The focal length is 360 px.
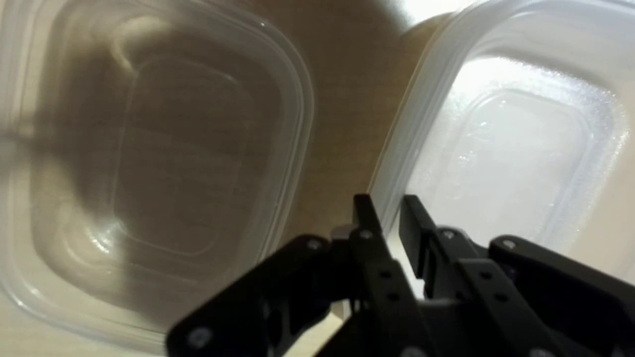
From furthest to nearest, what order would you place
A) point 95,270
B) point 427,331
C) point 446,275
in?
point 95,270 → point 446,275 → point 427,331

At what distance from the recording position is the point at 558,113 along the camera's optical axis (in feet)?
0.736

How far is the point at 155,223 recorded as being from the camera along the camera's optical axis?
25.3 cm

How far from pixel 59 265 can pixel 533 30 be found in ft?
1.135

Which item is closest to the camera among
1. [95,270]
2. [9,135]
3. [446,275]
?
[446,275]

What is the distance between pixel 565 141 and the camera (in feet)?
0.751

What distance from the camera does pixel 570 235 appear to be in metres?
0.250

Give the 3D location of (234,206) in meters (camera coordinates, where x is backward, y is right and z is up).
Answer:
(-0.249, -0.059, -0.018)

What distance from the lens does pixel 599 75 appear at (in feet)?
0.710

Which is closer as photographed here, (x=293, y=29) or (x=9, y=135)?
(x=293, y=29)

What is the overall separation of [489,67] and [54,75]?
0.262 metres

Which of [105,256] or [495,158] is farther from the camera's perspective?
[105,256]

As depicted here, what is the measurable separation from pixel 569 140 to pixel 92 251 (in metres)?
0.329

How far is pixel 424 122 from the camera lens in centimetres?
20.8

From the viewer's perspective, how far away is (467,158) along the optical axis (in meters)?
0.232

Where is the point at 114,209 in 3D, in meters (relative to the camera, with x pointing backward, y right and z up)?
(-0.250, -0.141, -0.021)

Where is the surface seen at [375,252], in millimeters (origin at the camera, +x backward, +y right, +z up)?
(-116, 17, -23)

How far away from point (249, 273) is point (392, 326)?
0.150ft

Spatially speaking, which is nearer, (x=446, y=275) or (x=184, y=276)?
(x=446, y=275)

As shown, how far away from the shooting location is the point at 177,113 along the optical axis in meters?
0.229

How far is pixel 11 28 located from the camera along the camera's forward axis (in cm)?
21.4

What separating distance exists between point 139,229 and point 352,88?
6.88 inches

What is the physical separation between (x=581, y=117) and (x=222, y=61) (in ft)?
0.731
